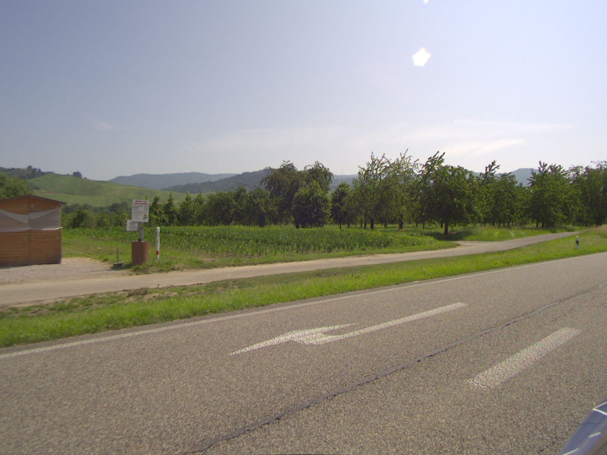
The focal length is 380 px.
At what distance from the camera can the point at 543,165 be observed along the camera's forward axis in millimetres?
49500

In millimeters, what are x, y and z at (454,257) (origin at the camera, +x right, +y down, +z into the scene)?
(7396, 1423, 18487)

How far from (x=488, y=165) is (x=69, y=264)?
53571 millimetres

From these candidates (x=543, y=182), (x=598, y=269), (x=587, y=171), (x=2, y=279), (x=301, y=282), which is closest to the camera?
(x=301, y=282)

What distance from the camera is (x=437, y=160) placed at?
39.5 meters

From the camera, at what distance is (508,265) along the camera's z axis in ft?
43.1

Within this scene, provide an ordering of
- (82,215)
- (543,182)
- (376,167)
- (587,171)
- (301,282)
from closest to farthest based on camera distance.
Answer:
(301,282)
(376,167)
(543,182)
(82,215)
(587,171)

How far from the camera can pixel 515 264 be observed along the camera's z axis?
13610 millimetres

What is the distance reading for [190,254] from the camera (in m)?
17.9

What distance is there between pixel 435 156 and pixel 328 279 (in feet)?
104

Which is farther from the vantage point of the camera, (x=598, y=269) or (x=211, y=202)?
(x=211, y=202)

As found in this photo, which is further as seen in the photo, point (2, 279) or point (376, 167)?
point (376, 167)

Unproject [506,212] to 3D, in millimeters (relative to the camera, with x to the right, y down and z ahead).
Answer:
(27746, -1920, 51614)

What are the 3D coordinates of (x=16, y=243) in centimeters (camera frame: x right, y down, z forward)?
(-1036, 54, 1354)

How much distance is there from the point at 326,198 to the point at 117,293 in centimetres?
4074

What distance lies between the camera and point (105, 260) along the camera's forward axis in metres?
15.3

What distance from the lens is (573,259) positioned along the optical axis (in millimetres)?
15896

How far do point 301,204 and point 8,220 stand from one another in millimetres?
36560

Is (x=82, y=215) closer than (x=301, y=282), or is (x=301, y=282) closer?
(x=301, y=282)

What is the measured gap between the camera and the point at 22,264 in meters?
13.7

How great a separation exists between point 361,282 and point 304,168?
54.5 m

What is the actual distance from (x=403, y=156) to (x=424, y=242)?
82.9 ft

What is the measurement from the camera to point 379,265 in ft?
49.2
